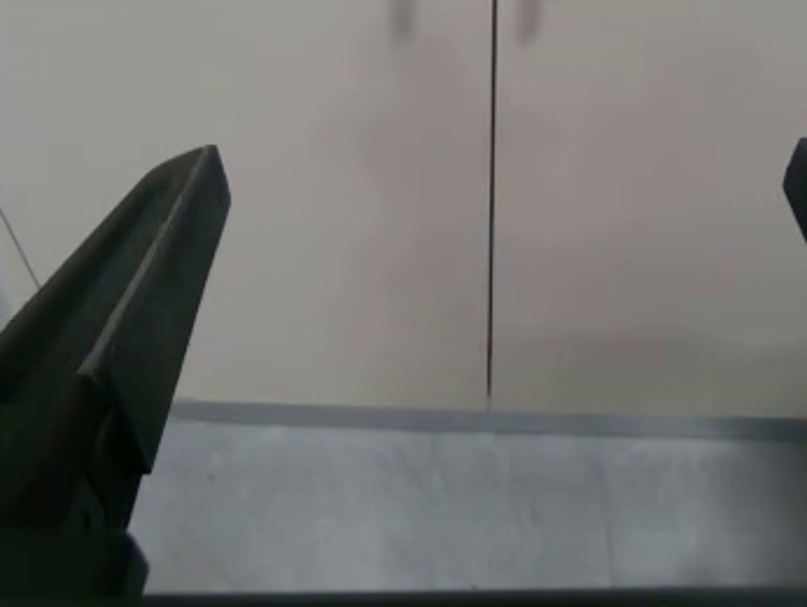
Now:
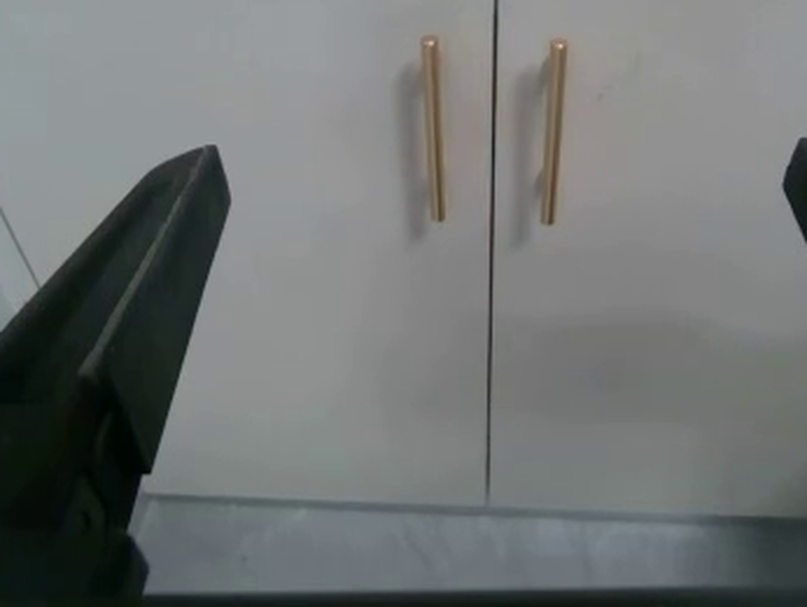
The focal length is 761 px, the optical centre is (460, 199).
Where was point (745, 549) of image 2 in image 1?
[778, 466]
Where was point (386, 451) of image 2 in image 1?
[371, 337]
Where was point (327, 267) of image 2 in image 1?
[297, 75]
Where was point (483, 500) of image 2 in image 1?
[484, 406]
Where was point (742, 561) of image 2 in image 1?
[776, 479]
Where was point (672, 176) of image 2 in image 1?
out of view
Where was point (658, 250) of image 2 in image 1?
[695, 47]
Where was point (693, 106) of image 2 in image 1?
out of view
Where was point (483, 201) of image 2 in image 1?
out of view
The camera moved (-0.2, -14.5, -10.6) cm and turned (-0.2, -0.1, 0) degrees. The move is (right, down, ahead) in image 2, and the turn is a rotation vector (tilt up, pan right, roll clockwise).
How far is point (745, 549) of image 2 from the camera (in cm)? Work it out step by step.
Match in image 1: (778, 466)
Lens distortion: small
With the camera's turn undone = (778, 466) rotated by (0.2, 0.1, 0) degrees = (779, 463)
Shift in y = 463 - 549 = -86 px
Pixels from centre = 463 - 199 = 264 px
Depth = (focal length · move down - pixels from centre · move ahead) / shift = (761 · (-14.5) - 264 · (-10.6)) / (-86) = (-11034.5 - (-2798.4)) / (-86) = -8236.1 / (-86) = 95.8 cm
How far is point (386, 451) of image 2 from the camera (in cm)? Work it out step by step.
Match in image 1: (371, 337)
Lens distortion: small
With the camera's turn undone = (371, 337) rotated by (0.2, 0.1, 0) degrees = (372, 334)
Shift in y = 334 - 451 = -117 px
Pixels from centre = 334 - 199 = 135 px
Depth = (focal length · move down - pixels from centre · move ahead) / shift = (761 · (-14.5) - 135 · (-10.6)) / (-117) = (-11034.5 - (-1431)) / (-117) = -9603.5 / (-117) = 82.1 cm
